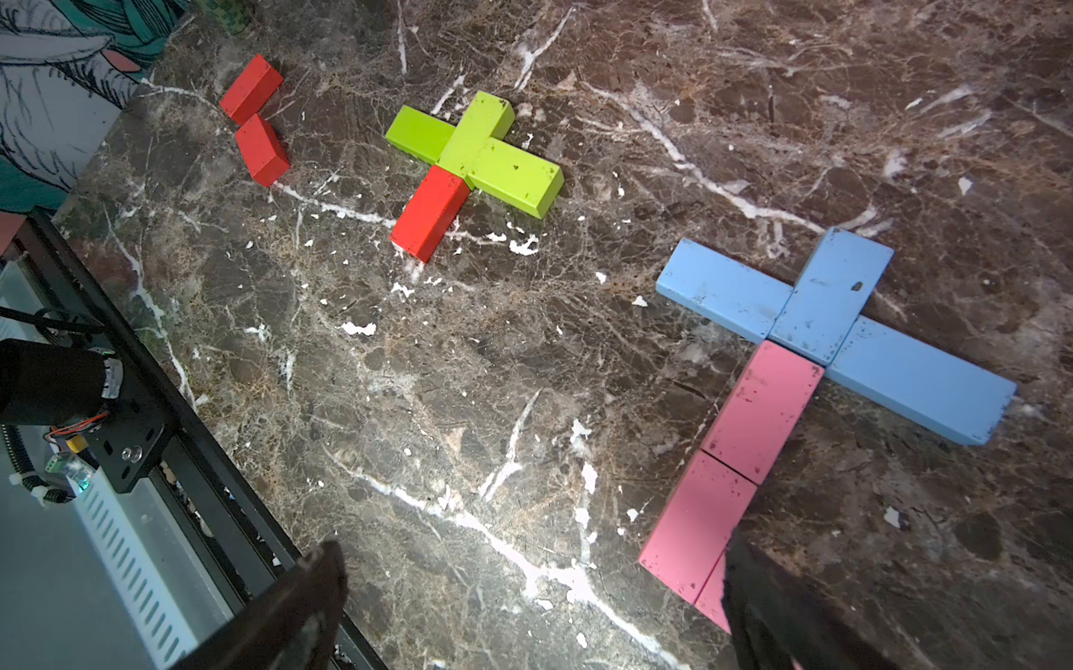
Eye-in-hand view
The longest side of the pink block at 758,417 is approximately 60 mm.
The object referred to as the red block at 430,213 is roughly 60 mm long.
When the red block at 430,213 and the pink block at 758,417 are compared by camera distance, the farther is the red block.
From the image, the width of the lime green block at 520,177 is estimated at 33 mm.
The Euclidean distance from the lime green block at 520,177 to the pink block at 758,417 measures 191 mm.
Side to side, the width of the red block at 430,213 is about 34 mm.
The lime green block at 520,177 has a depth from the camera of 248 mm.
